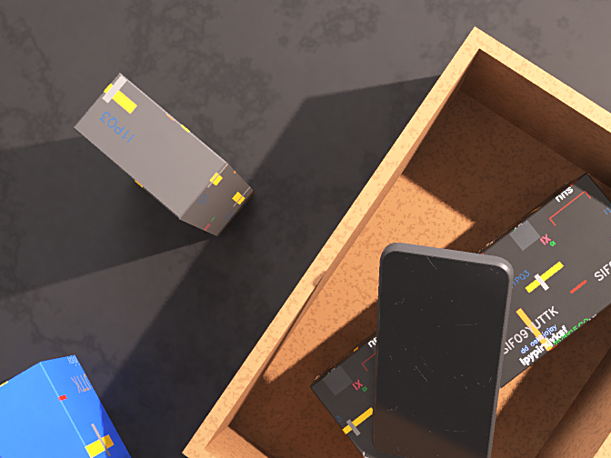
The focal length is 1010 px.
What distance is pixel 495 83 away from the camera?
636 mm

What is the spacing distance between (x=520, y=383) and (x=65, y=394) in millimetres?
303

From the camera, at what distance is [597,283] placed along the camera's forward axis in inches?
24.49

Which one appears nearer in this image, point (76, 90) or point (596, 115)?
point (596, 115)

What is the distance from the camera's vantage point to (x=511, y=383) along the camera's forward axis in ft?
2.270

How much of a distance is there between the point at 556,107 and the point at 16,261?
385 mm

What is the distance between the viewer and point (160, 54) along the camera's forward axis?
72.4cm

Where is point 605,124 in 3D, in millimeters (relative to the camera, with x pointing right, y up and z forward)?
(171, 59, 584)

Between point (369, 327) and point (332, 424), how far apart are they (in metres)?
0.071

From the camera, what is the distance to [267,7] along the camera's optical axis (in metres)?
0.722

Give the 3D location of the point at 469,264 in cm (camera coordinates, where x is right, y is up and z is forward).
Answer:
(8.6, -1.9, 53.5)

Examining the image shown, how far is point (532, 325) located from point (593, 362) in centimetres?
9.3

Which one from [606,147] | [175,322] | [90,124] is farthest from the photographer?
[175,322]

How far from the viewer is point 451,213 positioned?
702 millimetres

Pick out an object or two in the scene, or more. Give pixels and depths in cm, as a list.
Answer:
- box [164, 157]: 55.9 cm
- phone [438, 351]: 56.7 cm

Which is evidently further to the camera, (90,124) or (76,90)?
(76,90)

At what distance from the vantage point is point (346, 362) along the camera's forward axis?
0.626 m

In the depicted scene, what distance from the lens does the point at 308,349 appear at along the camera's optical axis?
0.701 metres
